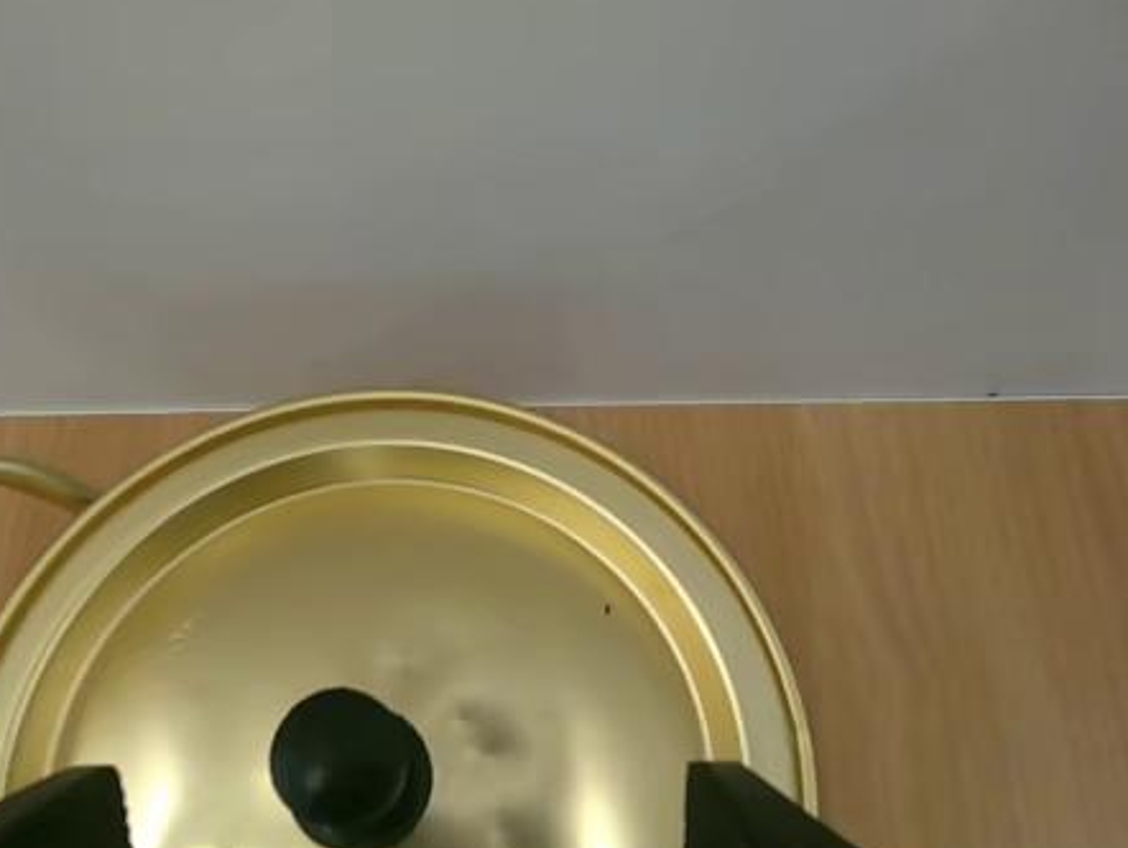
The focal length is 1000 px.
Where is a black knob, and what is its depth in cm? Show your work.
Location: (350, 767)
Edge pixels: (279, 726), (417, 818)
Span in pixels = √((417 - 279)² + (818 - 726)²) = 166 px
Physical span ≈ 3.0 cm
Distance = focal length · physical span / span in pixels = 1000 · 3.0 / 166 = 18.1 cm
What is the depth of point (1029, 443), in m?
0.292
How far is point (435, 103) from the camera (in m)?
0.193
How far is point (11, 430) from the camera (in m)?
0.304
